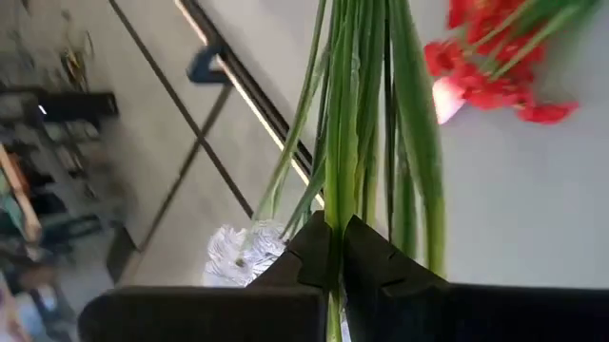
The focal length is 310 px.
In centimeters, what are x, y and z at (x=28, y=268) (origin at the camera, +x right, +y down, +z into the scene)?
(-272.5, 92.8, 298.2)

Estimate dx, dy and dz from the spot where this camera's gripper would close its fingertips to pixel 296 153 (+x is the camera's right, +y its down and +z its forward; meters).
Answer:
(-0.025, -0.048, 0.334)

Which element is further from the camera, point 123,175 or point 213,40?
point 123,175

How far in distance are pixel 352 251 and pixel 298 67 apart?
37.7cm

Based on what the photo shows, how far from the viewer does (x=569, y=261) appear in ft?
0.929

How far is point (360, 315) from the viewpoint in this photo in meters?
0.074

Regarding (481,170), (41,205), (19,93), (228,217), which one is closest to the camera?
(481,170)

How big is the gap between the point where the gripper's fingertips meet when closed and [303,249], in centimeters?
3.7

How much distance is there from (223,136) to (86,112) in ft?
5.170

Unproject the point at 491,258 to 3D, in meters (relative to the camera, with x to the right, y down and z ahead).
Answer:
(0.198, 0.091, 0.326)

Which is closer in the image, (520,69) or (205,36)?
(520,69)

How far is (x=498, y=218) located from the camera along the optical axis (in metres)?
0.312

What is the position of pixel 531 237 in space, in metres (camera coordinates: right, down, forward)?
(0.220, 0.063, 0.297)

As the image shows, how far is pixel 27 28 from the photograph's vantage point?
3.729 meters

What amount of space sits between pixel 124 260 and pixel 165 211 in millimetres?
1243

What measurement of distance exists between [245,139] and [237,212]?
1.788 ft

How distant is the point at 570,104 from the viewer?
0.831 feet

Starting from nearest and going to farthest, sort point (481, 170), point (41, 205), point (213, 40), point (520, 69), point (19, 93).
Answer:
point (520, 69), point (481, 170), point (213, 40), point (41, 205), point (19, 93)

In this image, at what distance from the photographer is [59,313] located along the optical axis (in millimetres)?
3186

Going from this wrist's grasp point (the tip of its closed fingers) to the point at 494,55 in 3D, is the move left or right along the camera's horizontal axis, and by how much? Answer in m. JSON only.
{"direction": "right", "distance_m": 0.142}

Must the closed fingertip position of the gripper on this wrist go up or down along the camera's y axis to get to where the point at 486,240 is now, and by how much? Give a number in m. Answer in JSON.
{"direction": "down", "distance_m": 0.052}

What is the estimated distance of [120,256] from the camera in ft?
11.468

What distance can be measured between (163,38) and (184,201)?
4.073 ft

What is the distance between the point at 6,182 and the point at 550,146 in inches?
137.70

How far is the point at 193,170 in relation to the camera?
2.311 m

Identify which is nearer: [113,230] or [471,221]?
[471,221]

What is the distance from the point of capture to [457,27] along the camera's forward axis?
27.8 cm
